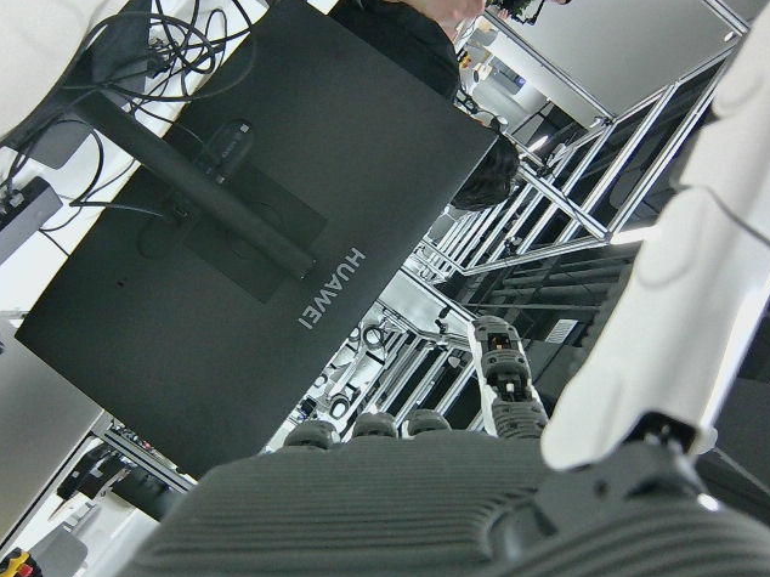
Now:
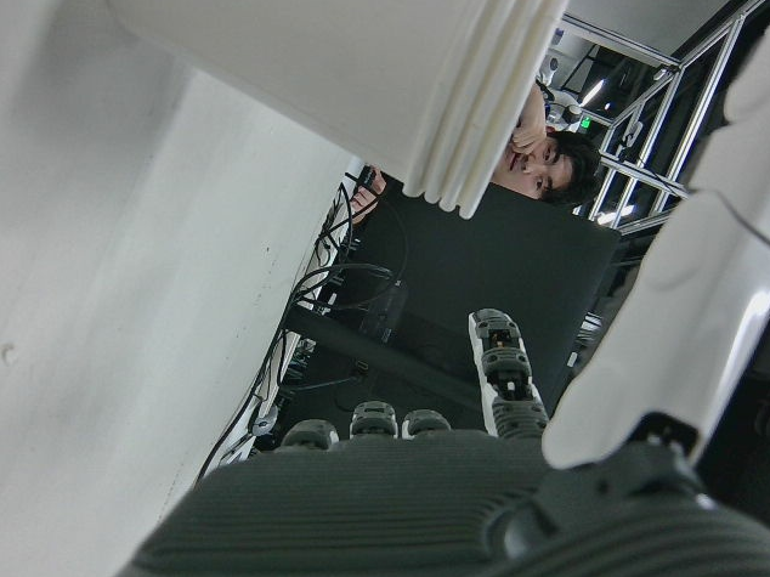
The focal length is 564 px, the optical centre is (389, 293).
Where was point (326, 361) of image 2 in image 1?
[140, 194]
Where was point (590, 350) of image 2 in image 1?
on the gripper
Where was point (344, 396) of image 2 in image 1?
[151, 242]
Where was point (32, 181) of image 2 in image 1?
out of view
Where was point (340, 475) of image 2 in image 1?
on the gripper
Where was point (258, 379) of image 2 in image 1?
[19, 140]
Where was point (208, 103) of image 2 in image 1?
out of view
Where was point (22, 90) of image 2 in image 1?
out of view
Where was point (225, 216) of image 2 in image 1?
out of view
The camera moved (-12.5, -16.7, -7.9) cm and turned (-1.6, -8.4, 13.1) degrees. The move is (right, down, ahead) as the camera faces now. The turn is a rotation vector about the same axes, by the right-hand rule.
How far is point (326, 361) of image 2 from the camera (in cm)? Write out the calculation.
Same point in image 1: (140, 194)
Lens distortion: small
With the camera's turn undone = (140, 194) rotated by (1.6, 8.4, -13.1) degrees = (216, 231)
Parallax in y = 231 − 361 = -130 px
Pixels from centre = 231 − 293 = -62 px
Depth = (focal length × move down − pixels from centre × move ahead) ÷ parallax = (564 × (-16.7) − (-62) × (-7.9)) ÷ (-130) = (-9418.8 − 489.8) ÷ (-130) = -9908.6 ÷ (-130) = 76.2 cm
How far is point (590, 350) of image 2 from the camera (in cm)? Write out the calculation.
Same point in image 1: it moves with the camera, so can't triangulate
Depth ≈ 8.8 cm
